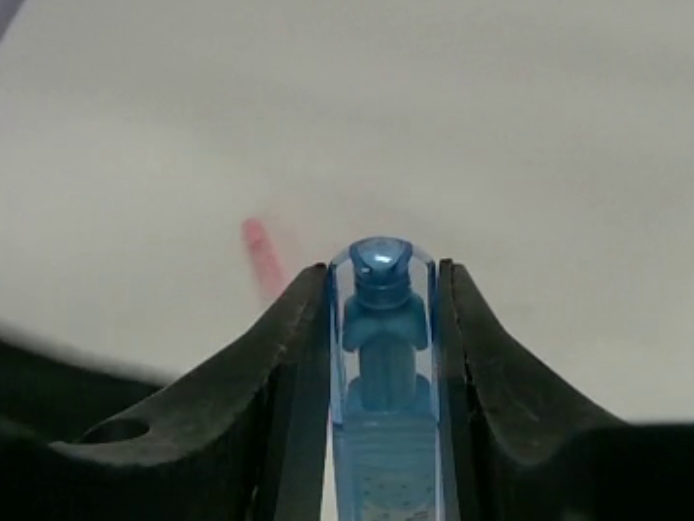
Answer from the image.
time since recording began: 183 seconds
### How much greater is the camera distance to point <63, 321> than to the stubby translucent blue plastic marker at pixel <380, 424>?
About 381 mm

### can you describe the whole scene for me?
a dark two-fingered gripper is holding a translucent blue plastic item with a clear rounded top, maybe a small spray bottle. behind it is a plain whitish surface with a slim pink stick-like thing on it. there's also a dark curved shape at the lower left.

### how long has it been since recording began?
183 seconds

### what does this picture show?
a gripper's dark fingers pinching a see-through blue plastic item over a pale surface, with a slim pink thing lying nearby.

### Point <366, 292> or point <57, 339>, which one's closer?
Point <366, 292>

